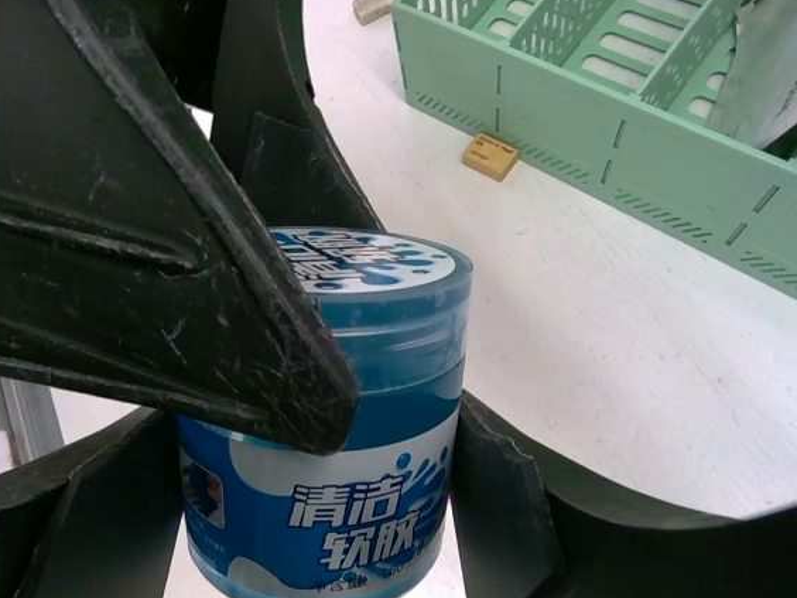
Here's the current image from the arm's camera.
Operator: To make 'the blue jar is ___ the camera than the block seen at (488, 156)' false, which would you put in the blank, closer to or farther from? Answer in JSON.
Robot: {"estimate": "farther from"}
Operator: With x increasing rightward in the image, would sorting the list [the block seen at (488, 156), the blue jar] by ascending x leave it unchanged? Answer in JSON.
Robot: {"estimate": "no"}
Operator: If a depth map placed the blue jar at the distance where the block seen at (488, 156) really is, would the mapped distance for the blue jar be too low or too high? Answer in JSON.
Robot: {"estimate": "too high"}
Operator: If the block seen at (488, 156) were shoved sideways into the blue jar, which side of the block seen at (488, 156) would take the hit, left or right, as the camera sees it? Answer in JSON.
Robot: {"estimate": "left"}
